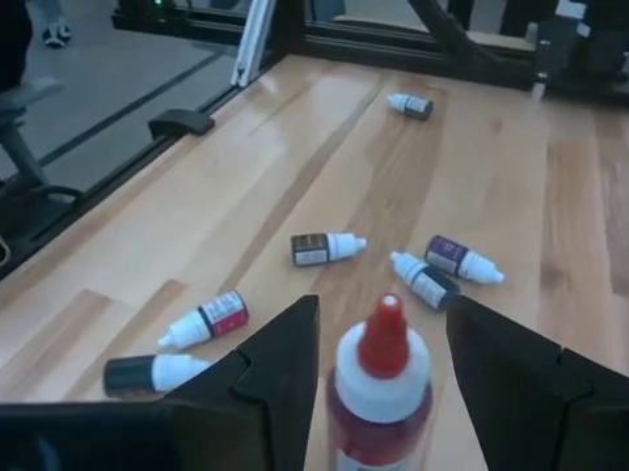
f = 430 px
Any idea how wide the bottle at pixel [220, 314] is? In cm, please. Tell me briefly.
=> Just about 1.8 centimeters.
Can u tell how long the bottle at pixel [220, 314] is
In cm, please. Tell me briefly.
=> I'd say 4.8 centimeters.
